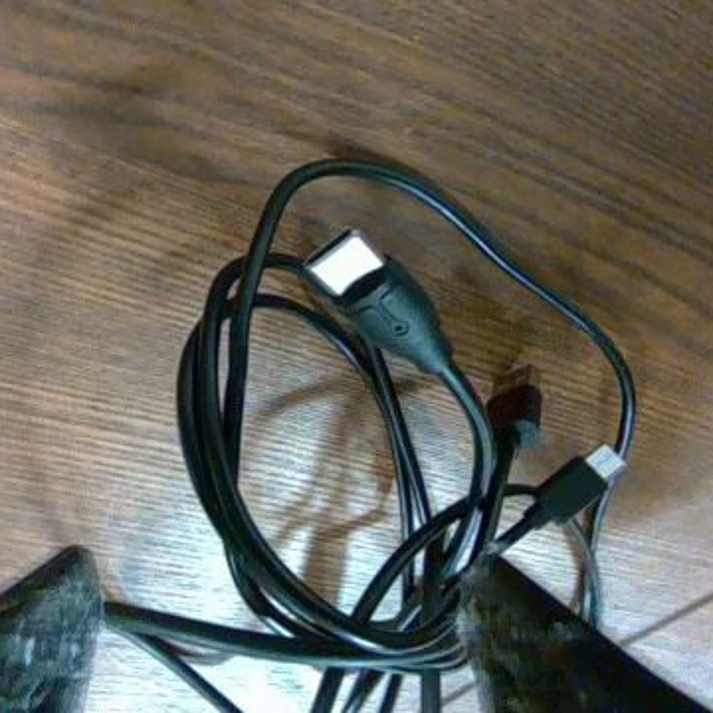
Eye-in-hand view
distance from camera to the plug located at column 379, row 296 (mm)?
128
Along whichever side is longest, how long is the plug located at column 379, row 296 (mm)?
37
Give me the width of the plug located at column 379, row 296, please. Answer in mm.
16
